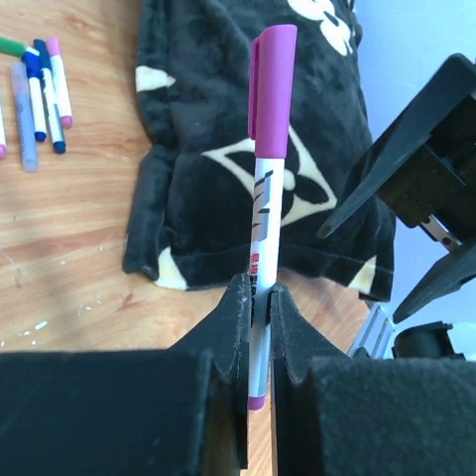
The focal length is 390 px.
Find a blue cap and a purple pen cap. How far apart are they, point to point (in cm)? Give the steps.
Blue cap: at (38, 44), depth: about 38.6 cm
Purple pen cap: at (272, 63), depth: about 12.3 cm
Gap across the image: about 27.1 cm
Depth gap = 38.6 - 12.3 = 26.3 cm
Distance = sqrt(gap across the image^2 + depth gap^2) = sqrt(27.1^2 + 26.3^2) = 37.8 cm
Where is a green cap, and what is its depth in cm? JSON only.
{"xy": [3, 45], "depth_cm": 35.1}
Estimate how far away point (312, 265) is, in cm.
50.9
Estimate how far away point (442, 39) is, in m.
0.690
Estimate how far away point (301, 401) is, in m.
0.038
